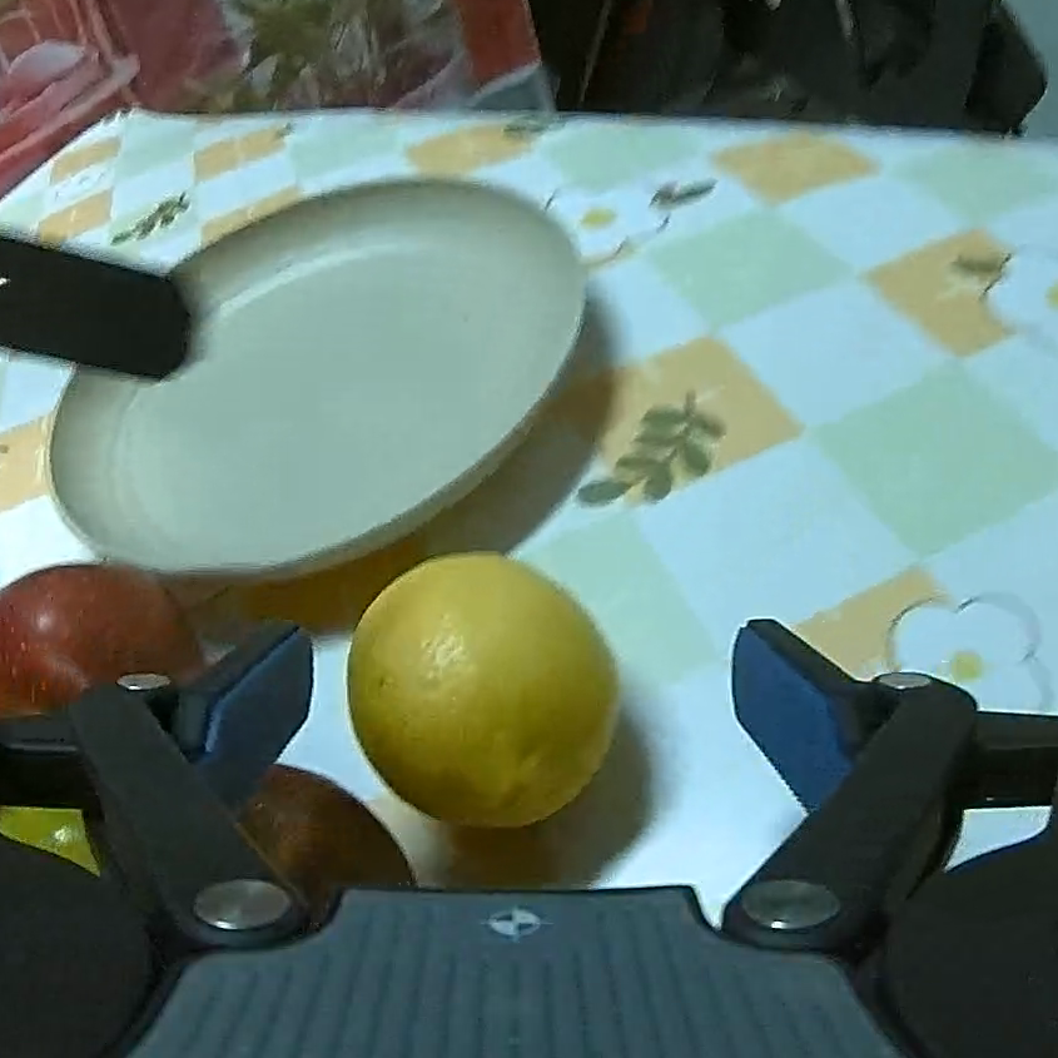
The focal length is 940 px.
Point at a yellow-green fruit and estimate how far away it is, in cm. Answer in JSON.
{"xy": [482, 679], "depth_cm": 17.0}
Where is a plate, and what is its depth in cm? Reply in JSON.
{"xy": [385, 334], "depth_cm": 32.7}
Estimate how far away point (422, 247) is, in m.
0.353
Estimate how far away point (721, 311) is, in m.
0.301
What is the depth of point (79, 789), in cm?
8.2
